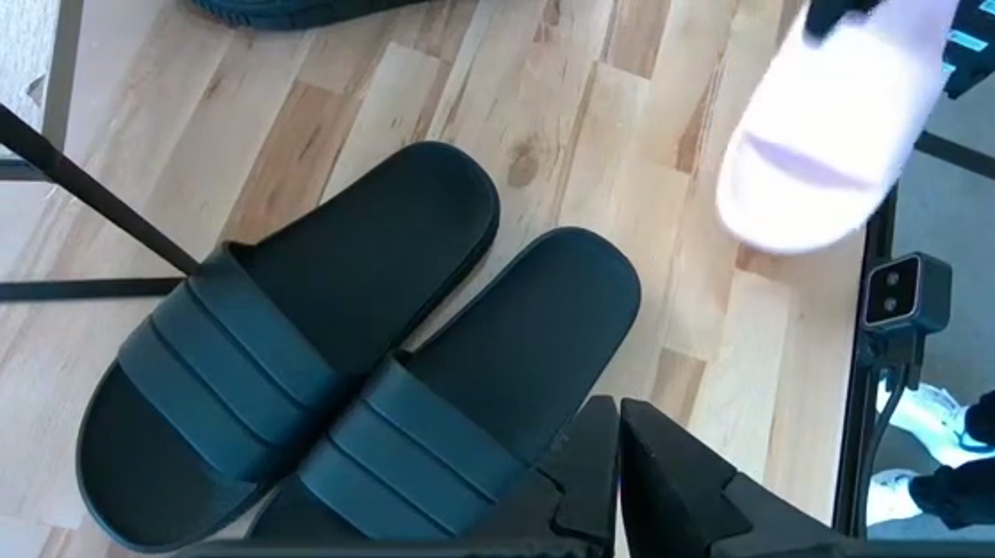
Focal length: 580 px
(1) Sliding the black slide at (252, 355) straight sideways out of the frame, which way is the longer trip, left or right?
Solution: Right.
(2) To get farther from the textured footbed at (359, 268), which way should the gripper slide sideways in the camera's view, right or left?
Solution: Right.
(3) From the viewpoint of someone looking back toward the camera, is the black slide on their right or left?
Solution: Right.
